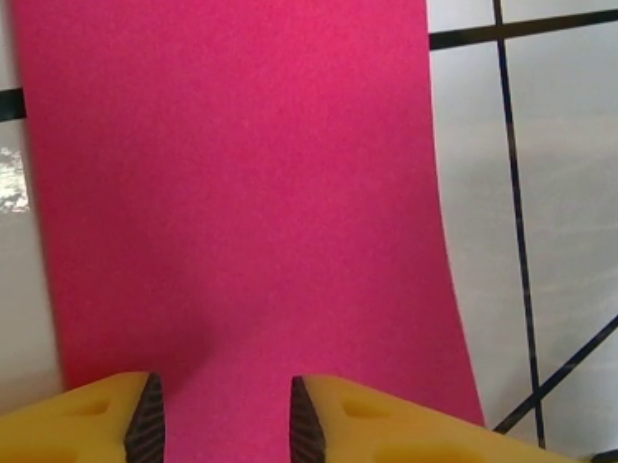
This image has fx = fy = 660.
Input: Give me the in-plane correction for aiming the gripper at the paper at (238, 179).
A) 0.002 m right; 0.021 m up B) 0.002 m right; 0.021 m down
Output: A) 0.002 m right; 0.021 m up
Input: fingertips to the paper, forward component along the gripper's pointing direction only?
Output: 0.029 m.
